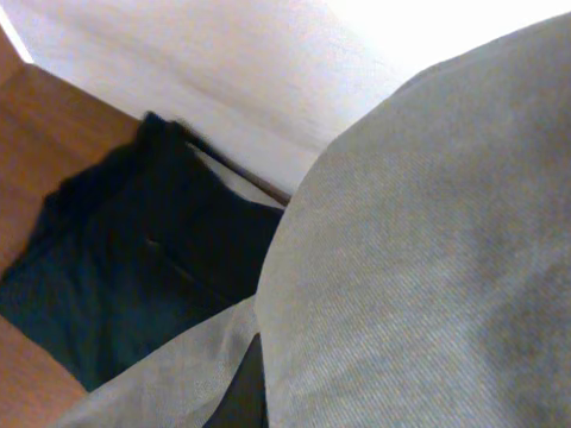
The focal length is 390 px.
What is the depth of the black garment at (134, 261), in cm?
39.3
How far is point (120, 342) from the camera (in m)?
0.376
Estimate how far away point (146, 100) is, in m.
0.452
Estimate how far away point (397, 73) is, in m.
0.267
